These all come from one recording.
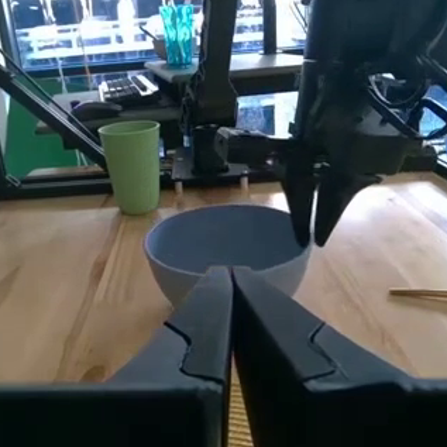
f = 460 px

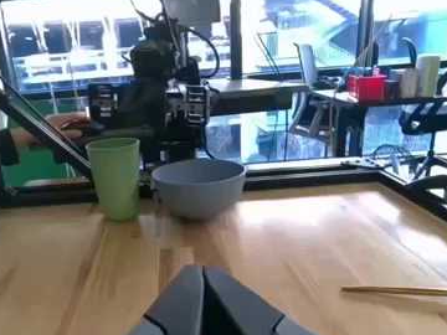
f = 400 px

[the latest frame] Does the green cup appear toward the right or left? left
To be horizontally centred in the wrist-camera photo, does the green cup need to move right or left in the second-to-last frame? right
